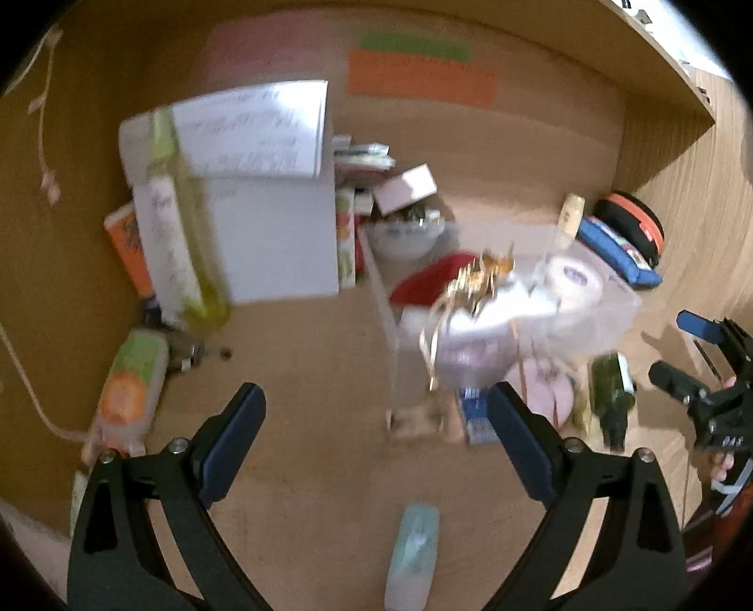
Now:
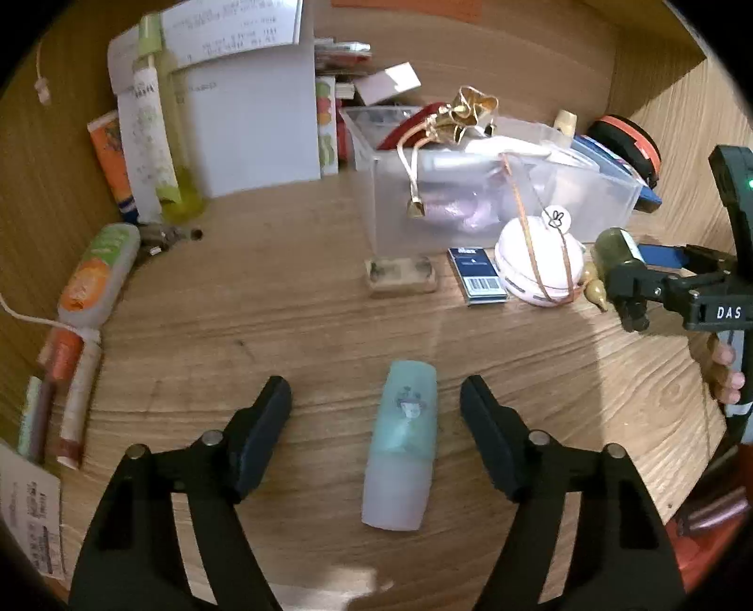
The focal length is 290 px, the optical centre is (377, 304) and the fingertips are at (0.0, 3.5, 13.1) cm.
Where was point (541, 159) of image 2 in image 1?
[547, 314]
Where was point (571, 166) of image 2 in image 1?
[574, 310]
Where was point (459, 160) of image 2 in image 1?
[472, 328]
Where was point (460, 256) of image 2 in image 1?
[466, 400]
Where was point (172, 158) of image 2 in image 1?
[194, 272]
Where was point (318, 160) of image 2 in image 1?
[337, 277]
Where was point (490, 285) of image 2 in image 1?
[489, 430]
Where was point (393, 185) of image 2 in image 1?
[413, 358]
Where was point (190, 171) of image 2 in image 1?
[213, 281]
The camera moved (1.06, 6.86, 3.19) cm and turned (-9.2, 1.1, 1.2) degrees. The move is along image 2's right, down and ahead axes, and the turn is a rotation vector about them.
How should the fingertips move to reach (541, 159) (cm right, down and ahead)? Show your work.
In image 1: (547, 314)
Lens distortion: too large to triangulate
Depth by eye ≈ 14.7 cm
Right of the camera ≈ 10.5 cm
Down from the camera ≈ -9.3 cm
From the fingertips = (right, down, depth) − fingertips = (10.5, -9.3, 14.7) − (0.0, 3.5, 13.1) = (10.5, -12.8, 1.6) cm
If I closed now, would that point be between the fingertips? no
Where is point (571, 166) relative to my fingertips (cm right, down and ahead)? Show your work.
In image 1: (574, 310)
Lens distortion: too large to triangulate
Depth by eye ≈ 15.1 cm
Right of the camera ≈ 13.5 cm
Down from the camera ≈ -9.6 cm
From the fingertips = (right, down, depth) − fingertips = (13.5, -9.6, 15.1) − (0.0, 3.5, 13.1) = (13.5, -13.1, 2.0) cm
If I closed now, would that point be between the fingertips? no
